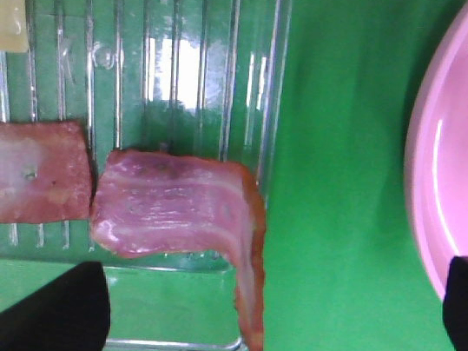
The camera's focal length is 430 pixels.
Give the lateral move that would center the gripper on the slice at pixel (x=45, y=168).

9.4 cm to the left or so.

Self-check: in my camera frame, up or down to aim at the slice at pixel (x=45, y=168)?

Nudge it up.

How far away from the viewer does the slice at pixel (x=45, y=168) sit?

Looks like 17.7 cm.

